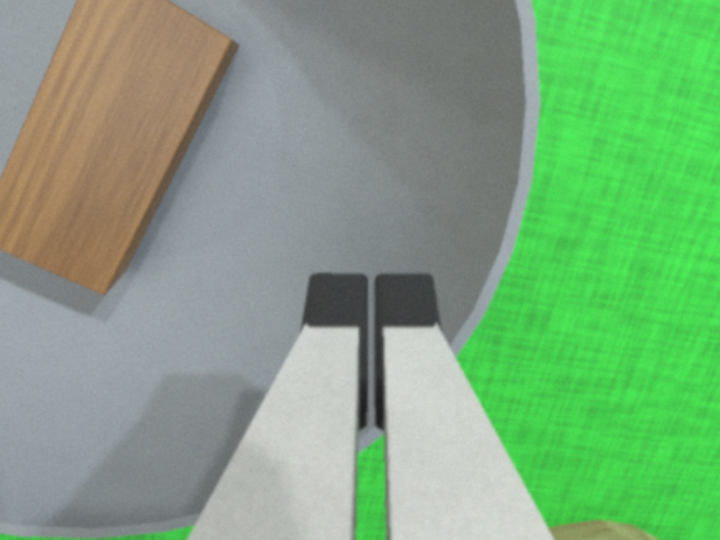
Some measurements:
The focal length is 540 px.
From the viewpoint of this photo, the bowl at <268, 192> is 16 cm away.
Pixel <15, 241> has a depth from the camera of 13 cm.
Looking at pixel <572, 197> and pixel <456, 271>, the one further back is pixel <572, 197>.
By my estimate, pixel <436, 32> is 12 cm from the camera.
Between the block at <106, 131> and pixel <198, 393>, the one that lies farther from the camera is pixel <198, 393>.
